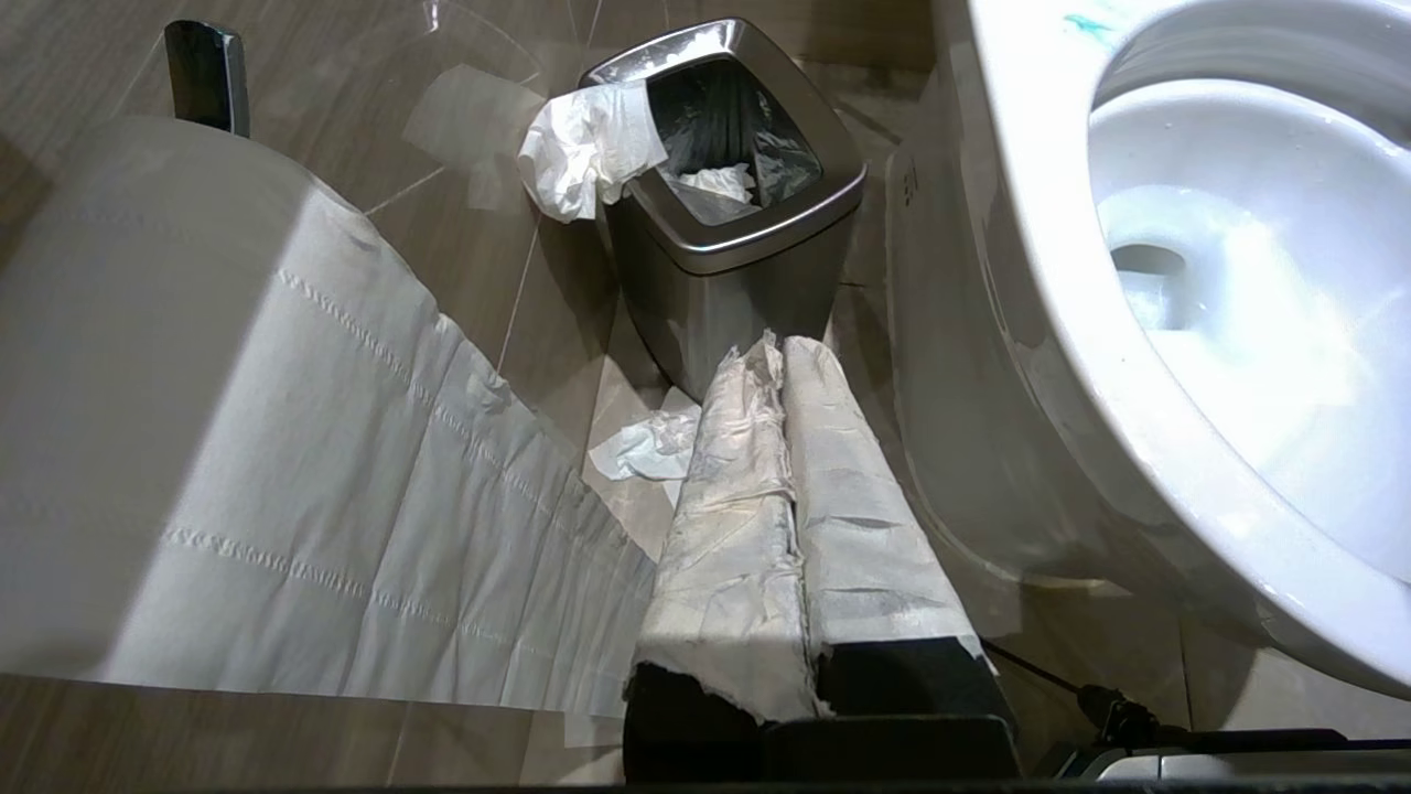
Do you know how wide the tissue at [590, 147] is, in centimeters? Just the number. -> 10.4
Estimate how far the tissue at [590, 147] lies from the toilet-paper roll at [305, 522] in the physical scene. (Unit: centimeters) Just the number. -> 44.5
Which is at less depth: the toilet-paper roll at [305, 522] or the tissue at [590, 147]? -> toilet-paper roll
